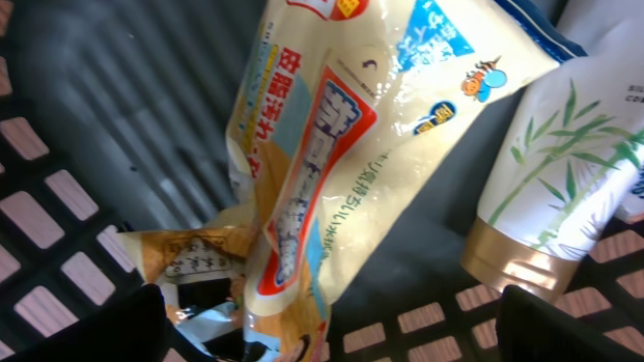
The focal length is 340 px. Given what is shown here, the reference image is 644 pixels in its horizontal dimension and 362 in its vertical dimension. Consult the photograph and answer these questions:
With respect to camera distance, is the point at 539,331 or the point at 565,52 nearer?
the point at 539,331

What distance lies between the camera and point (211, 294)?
0.13m

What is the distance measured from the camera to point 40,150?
0.16m

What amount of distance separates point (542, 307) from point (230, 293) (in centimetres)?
10.2

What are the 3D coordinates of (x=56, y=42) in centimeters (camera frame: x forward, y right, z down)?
(16.0, -12.6, -6.6)

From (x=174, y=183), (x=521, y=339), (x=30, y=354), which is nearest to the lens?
(x=30, y=354)

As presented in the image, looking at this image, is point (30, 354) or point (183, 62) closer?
point (30, 354)

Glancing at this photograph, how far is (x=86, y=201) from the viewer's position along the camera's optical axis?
0.563 ft

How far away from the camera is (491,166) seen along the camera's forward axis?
7.24 inches

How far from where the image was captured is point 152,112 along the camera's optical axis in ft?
0.58

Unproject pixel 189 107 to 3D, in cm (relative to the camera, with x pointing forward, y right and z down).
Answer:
(17.6, -6.9, -3.8)

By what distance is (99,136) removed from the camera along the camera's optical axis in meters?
0.18

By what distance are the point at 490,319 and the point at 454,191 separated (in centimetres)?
7.1

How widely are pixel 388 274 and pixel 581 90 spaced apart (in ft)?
0.45

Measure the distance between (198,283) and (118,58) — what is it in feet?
0.39

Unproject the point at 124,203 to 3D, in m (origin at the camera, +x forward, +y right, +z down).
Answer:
(0.189, -0.111, 0.013)

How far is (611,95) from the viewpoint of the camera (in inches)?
5.15

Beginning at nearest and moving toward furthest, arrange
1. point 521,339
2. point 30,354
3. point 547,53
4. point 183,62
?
point 30,354 → point 521,339 → point 547,53 → point 183,62

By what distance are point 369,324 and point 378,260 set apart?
0.04 metres

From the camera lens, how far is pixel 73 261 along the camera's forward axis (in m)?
0.15

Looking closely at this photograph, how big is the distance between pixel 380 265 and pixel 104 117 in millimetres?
177

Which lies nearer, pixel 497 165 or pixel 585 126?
pixel 585 126

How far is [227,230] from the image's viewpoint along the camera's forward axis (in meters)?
0.14
